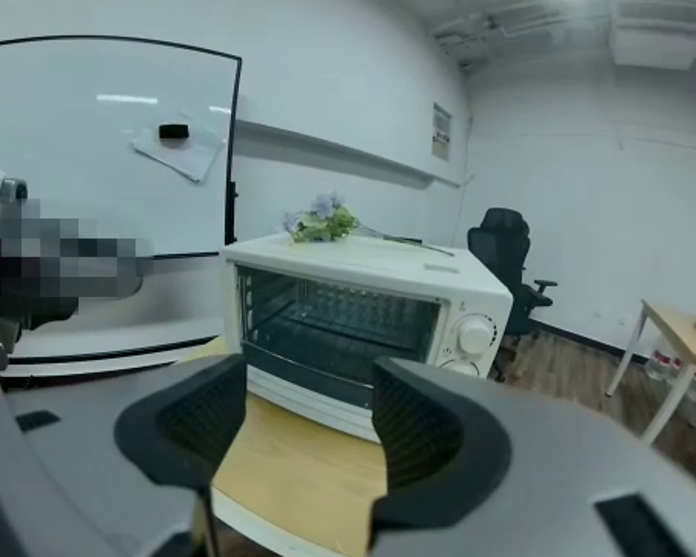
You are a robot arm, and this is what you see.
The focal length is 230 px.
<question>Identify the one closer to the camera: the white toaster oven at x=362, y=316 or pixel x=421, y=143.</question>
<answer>the white toaster oven at x=362, y=316</answer>
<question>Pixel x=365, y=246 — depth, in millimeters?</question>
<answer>412 millimeters</answer>
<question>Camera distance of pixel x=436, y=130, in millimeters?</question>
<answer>2053 millimeters</answer>
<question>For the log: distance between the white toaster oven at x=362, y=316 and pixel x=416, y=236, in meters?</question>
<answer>2.112 meters</answer>
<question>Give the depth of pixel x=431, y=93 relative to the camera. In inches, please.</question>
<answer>73.4 inches</answer>
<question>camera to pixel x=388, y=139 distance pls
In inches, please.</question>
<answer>64.1 inches</answer>
